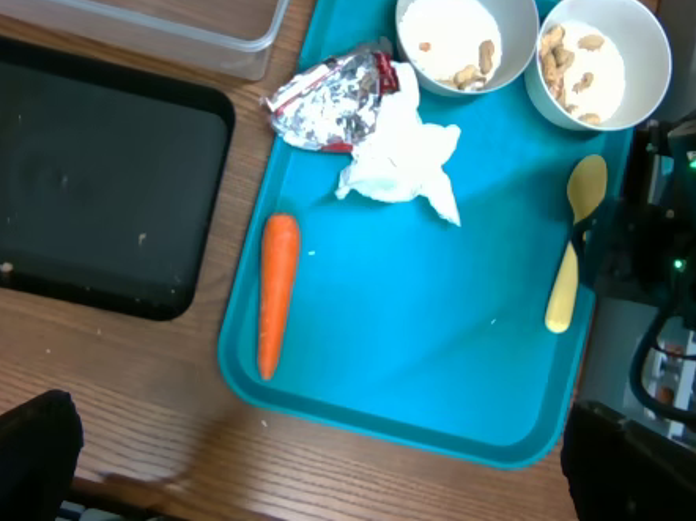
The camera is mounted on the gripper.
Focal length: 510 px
- I need to know whether the teal tray at <424, 364> is less than 0.2 m from the hand's fingertips. Yes or no?
- No.
- quick check: the carrot at <281, 238> left or right of the tool tip
- Left.
- gripper axis vs the white napkin at <396, 173>: inside 0.042 m? Yes or no?
- No.
